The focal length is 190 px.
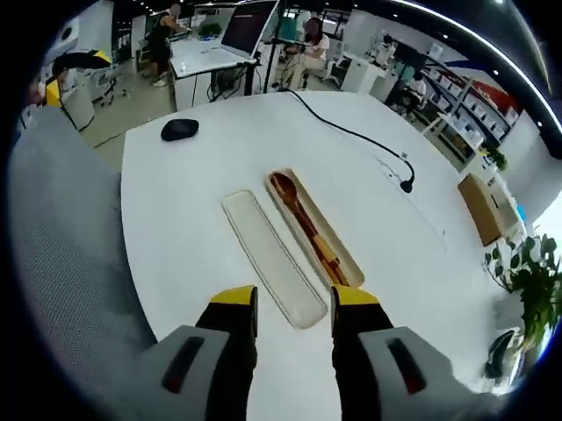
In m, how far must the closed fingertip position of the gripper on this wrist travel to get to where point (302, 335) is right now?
0.144

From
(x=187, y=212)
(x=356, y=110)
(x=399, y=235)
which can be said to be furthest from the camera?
(x=356, y=110)

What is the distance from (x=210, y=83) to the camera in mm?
1696

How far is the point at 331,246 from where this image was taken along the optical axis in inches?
10.67

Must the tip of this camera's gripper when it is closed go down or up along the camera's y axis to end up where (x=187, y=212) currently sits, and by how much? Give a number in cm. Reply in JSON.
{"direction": "up", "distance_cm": 4.1}

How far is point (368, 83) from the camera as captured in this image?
117.84 inches

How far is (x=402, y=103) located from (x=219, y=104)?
4641 mm

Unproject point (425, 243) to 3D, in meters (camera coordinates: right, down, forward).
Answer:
(0.312, 0.091, 0.343)

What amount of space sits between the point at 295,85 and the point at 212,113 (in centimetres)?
201.0

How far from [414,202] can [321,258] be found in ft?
1.092

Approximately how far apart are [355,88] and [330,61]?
1165 mm

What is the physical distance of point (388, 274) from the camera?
28.2 centimetres

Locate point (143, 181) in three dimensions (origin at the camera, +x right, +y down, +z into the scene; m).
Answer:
(-0.295, -0.046, 0.284)

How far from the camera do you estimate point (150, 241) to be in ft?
0.746

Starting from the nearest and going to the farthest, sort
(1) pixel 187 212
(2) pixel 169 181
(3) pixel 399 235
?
(1) pixel 187 212
(2) pixel 169 181
(3) pixel 399 235

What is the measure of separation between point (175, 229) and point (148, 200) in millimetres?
89

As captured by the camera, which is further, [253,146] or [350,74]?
[350,74]

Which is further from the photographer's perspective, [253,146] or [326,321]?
[253,146]

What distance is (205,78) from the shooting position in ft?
5.296

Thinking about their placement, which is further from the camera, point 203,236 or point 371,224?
point 371,224

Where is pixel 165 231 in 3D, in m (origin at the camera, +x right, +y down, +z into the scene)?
(-0.199, 0.043, 0.244)

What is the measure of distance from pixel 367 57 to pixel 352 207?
544.3 cm

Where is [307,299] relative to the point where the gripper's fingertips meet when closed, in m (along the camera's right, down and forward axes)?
(0.012, 0.079, 0.108)

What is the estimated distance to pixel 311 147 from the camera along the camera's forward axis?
0.434m

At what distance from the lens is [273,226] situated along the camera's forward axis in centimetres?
29.2

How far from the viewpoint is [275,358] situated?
0.179 meters

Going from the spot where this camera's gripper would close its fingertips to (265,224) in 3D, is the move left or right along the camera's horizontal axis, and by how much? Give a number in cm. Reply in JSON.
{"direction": "left", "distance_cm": 5.2}
